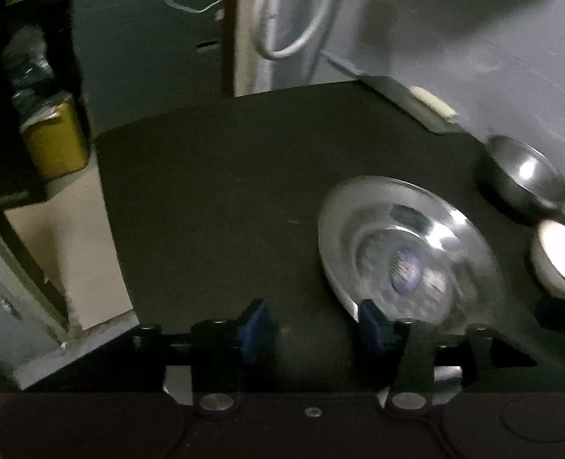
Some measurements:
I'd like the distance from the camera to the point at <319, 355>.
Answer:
~19.7 cm
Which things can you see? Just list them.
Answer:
Dark table, metal dish, metal bowl, cleaver-like tool, white round item, yellow container, black gripper
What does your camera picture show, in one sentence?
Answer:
It shows a shiny metal dish on a dark table, with a flat-bladed tool and other dishes along the right side and my gripper at the bottom.
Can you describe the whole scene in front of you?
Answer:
I'm looking at a dark tabletop with a shiny, round metal dish on it, and my black gripper is along the bottom of the view. Near the far right edge are a cleaver-like blade with a pale handle, a small metal bowl and part of a white round item. Off to the left, past the table, there is a yellow container on a pale surface.
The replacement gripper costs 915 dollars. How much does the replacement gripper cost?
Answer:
915 dollars
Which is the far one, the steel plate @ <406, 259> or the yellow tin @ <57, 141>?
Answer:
the yellow tin
